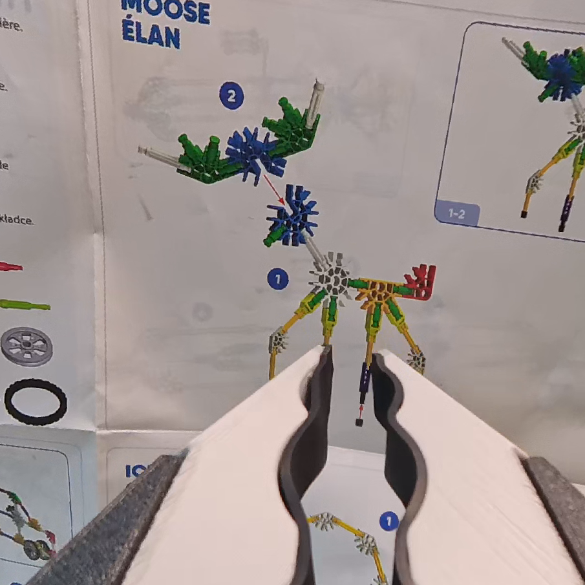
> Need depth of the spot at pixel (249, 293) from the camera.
approx. 17.8 centimeters
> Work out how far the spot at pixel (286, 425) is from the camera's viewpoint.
approx. 10.1 centimeters
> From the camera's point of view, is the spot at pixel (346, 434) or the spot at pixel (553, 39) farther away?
the spot at pixel (346, 434)
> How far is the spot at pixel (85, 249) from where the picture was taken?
approx. 17.9 centimeters
